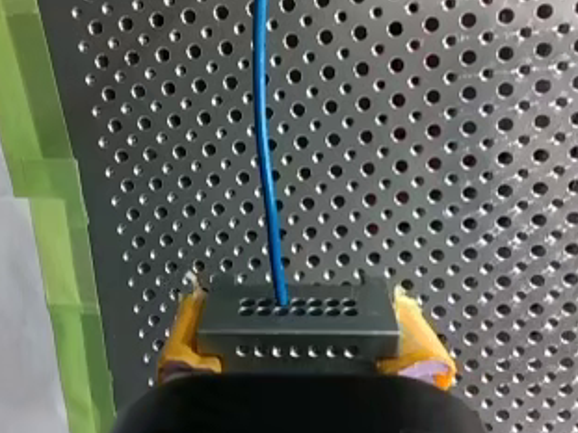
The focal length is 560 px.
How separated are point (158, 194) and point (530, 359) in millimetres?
273

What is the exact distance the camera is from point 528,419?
0.385 m

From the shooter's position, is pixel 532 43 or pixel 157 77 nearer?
pixel 532 43

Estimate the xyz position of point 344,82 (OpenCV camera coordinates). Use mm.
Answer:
(33, -80, 338)

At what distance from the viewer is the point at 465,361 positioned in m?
0.379

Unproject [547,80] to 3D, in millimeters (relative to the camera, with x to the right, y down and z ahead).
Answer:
(147, -77, 322)

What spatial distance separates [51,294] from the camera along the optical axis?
16.20 inches

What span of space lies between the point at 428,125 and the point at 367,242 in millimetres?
83

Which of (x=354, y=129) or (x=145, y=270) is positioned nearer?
(x=354, y=129)

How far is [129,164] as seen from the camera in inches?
14.66

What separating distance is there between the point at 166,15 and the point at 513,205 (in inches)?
9.46

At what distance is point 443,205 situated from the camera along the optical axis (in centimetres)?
35.0

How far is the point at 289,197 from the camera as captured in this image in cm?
36.3

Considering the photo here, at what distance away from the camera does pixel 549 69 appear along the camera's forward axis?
12.59 inches

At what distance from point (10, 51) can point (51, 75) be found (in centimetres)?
3.0

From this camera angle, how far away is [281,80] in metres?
0.343

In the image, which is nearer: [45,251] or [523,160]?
[523,160]

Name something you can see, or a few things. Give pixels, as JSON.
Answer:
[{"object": "connector", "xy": [298, 318]}, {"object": "blue cable", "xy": [266, 164]}]
